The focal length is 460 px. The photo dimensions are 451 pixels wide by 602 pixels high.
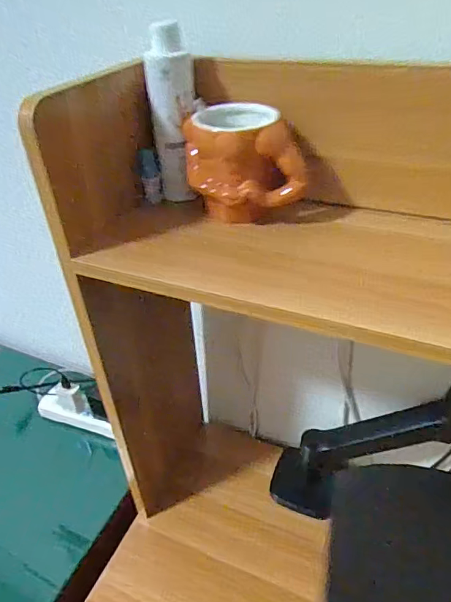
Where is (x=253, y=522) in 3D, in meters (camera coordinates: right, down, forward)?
(0.044, 0.344, 0.716)

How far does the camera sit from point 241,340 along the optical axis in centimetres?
73.1

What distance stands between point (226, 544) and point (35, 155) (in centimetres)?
60.2

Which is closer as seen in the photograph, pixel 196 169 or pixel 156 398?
pixel 196 169

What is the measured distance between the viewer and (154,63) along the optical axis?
427 millimetres

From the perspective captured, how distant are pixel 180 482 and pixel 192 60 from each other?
658mm

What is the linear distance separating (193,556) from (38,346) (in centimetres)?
116.6

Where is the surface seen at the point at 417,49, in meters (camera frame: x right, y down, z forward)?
(0.344, -0.450, 0.824)

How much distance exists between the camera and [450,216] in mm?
429

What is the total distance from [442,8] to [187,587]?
1.005 meters

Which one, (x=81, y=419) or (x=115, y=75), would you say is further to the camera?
(x=81, y=419)

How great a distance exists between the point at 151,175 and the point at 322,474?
49.2 cm

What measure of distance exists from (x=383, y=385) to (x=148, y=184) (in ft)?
1.475

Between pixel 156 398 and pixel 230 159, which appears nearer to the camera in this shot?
pixel 230 159

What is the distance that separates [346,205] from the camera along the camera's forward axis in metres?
0.470

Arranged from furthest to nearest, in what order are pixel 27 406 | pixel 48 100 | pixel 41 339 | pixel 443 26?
pixel 41 339
pixel 27 406
pixel 443 26
pixel 48 100

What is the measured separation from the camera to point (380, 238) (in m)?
0.427

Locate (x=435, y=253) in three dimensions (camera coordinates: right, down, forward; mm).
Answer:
(181, -41, 398)

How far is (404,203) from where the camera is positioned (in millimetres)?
447

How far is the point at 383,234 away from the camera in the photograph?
43.1 cm

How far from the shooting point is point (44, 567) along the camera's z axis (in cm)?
97.0

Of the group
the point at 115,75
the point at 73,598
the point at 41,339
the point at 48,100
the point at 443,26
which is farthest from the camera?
the point at 41,339

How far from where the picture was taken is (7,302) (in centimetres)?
151.0
